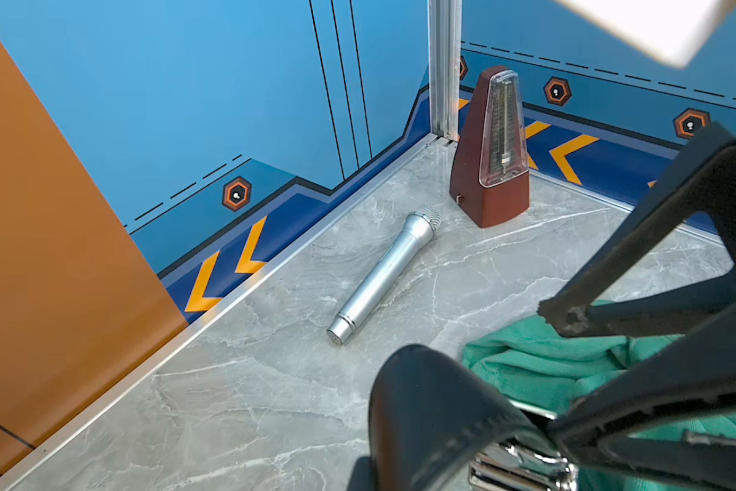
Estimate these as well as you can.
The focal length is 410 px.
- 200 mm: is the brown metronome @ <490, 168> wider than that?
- no
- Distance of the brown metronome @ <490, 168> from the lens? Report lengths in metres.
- around 0.594 m
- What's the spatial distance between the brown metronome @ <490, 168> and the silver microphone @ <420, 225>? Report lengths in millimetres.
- around 126 mm
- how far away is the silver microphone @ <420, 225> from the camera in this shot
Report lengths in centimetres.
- around 59.1 cm
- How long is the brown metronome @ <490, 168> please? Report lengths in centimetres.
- around 20.6 cm
